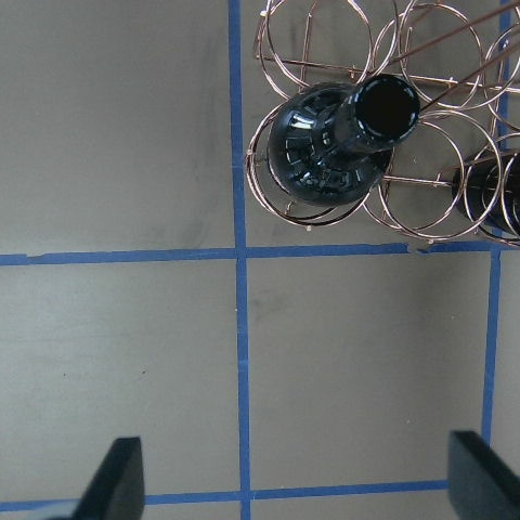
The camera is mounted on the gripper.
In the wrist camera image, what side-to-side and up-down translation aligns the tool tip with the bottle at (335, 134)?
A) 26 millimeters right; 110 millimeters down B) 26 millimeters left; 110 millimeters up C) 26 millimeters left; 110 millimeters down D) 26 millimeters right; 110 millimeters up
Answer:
D
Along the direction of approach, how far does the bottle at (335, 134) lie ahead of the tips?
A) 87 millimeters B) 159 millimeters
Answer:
A
